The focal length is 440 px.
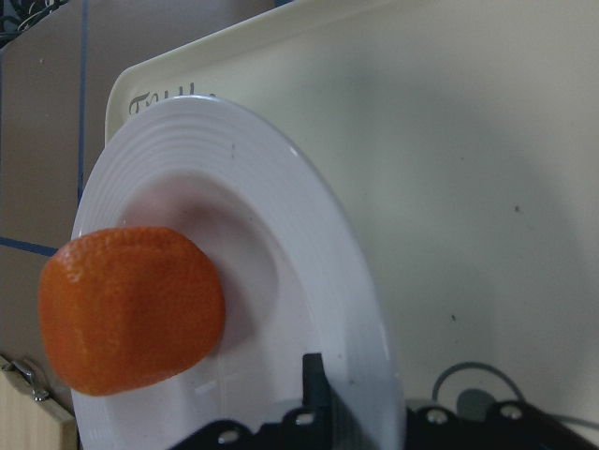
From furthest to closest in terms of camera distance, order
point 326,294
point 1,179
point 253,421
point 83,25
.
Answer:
point 1,179, point 83,25, point 253,421, point 326,294

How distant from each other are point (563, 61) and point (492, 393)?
0.118 metres

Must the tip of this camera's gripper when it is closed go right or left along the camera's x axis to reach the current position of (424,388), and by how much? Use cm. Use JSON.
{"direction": "right", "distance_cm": 3.8}

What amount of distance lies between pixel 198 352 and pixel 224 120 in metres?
0.099

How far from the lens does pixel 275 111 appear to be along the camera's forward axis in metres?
0.229

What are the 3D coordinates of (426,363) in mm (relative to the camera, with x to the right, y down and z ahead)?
(50, 55, 174)

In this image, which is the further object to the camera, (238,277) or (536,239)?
(238,277)

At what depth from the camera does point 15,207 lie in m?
0.503

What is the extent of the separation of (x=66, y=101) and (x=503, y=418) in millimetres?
436

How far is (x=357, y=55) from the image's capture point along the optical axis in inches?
7.72

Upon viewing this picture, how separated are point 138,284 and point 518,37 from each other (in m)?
0.166

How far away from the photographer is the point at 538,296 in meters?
0.149

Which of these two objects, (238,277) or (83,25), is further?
(83,25)

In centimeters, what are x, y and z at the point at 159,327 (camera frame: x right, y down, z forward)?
(-5.6, 4.0, 17.1)

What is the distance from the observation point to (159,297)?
0.173m

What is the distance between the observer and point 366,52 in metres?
0.193

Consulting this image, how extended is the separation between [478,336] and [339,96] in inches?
4.71

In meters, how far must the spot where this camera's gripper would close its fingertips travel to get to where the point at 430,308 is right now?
0.049

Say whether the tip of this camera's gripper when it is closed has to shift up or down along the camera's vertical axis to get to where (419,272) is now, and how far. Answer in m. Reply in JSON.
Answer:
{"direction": "up", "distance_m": 0.038}

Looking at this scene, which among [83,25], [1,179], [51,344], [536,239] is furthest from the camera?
[1,179]

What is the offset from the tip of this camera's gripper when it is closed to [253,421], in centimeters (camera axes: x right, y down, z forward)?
(-3.3, 3.0, 3.4)

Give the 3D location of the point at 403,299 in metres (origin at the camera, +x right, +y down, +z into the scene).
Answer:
(0.043, 0.031, 0.182)

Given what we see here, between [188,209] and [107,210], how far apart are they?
0.054 meters

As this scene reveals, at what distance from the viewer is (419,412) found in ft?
0.368

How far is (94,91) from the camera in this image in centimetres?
37.1

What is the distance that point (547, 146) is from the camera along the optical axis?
0.484 feet

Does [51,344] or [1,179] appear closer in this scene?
[51,344]
